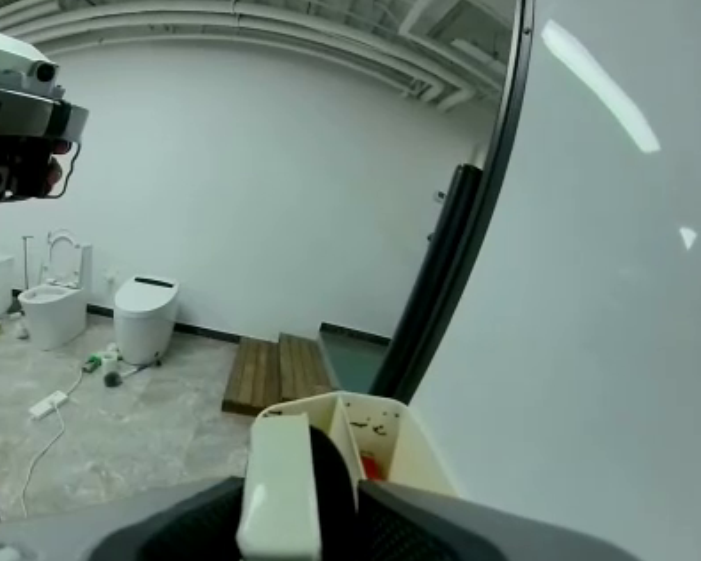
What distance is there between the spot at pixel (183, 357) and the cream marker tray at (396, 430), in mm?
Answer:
approx. 2075 mm
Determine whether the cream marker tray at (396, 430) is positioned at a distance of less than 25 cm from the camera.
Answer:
yes
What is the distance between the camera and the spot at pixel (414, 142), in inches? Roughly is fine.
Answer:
approx. 92 in
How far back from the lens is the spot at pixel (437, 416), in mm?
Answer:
approx. 142 mm
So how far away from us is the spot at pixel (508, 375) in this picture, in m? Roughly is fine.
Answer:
approx. 0.11 m
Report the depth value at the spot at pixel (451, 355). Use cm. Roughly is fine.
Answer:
approx. 15 cm
